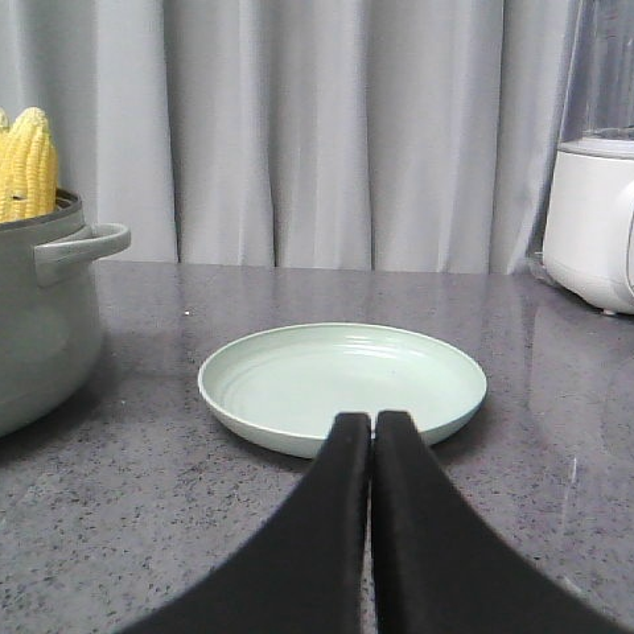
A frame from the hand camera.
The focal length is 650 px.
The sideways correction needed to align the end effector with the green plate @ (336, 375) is 0.026 meters to the left.
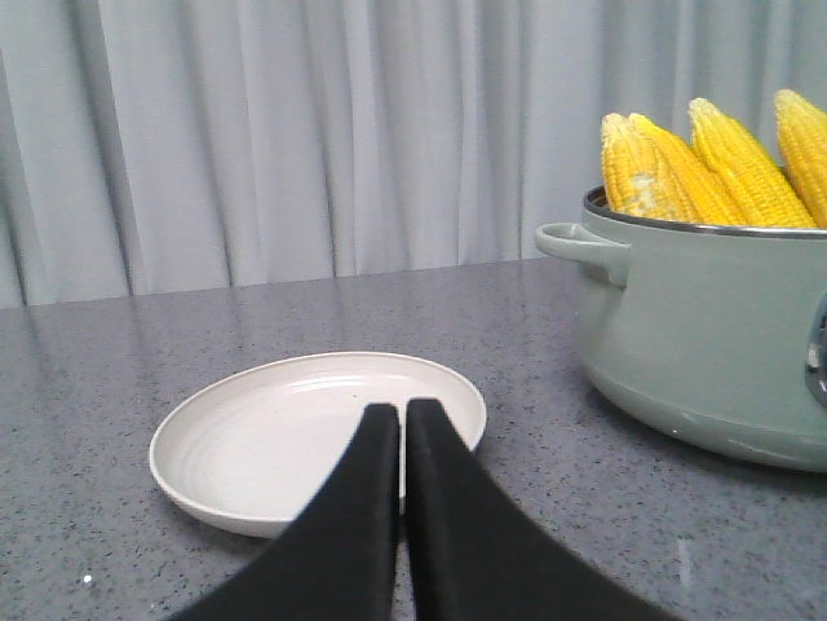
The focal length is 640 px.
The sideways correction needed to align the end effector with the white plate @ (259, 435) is 0.083 meters to the left.
